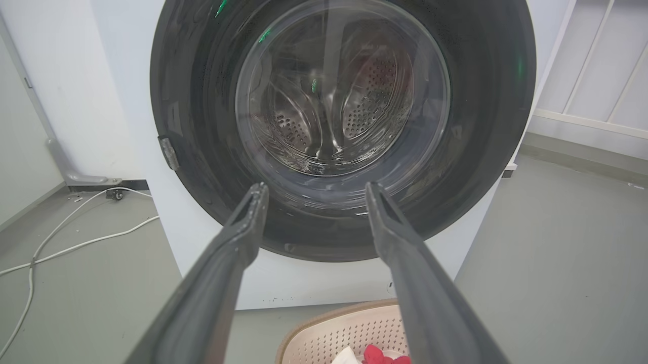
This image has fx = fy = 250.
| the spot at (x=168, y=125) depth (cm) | 32 |
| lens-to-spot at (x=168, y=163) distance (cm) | 34 |
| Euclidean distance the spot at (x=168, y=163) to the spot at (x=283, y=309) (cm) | 46 |
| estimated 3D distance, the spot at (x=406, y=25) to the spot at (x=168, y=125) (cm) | 33 |
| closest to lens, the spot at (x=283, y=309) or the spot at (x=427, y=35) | spot at (x=427, y=35) |
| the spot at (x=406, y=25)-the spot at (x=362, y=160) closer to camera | spot at (x=406, y=25) |
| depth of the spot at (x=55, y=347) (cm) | 52 |
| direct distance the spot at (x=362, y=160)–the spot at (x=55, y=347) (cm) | 81 |
